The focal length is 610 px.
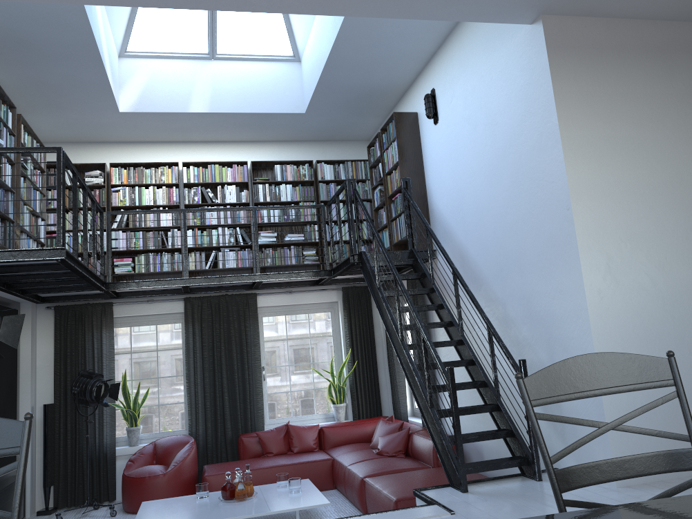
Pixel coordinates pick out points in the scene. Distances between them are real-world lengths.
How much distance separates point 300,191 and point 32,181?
3256 millimetres

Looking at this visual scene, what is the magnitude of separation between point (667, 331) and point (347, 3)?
124 inches

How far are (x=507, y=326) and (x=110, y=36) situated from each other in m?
5.17

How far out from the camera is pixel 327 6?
4.09 meters

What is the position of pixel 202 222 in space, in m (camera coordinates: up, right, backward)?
(0.48, -1.87, -7.97)

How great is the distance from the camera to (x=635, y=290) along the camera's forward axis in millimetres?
4230

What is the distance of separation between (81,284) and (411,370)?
359 cm

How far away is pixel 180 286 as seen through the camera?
23.3ft

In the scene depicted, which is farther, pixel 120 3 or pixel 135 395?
pixel 135 395

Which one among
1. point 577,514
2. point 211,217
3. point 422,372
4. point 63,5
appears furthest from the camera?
point 211,217

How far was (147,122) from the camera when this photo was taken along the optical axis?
24.8 feet

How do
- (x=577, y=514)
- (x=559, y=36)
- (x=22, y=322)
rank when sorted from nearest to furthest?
(x=577, y=514) < (x=22, y=322) < (x=559, y=36)

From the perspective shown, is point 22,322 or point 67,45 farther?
point 67,45

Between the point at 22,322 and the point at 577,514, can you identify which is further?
the point at 22,322

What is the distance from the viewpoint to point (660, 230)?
14.3 feet

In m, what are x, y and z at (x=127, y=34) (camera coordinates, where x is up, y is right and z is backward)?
(2.63, -2.55, -7.05)

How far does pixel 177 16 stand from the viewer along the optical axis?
7036 millimetres

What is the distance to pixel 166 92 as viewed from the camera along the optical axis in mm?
7346

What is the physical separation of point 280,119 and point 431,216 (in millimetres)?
2485

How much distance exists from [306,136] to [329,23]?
2.56 m

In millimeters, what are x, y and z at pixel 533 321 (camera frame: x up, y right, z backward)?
(-488, 1469, -4812)

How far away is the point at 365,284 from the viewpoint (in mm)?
8605

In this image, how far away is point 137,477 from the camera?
6.76m
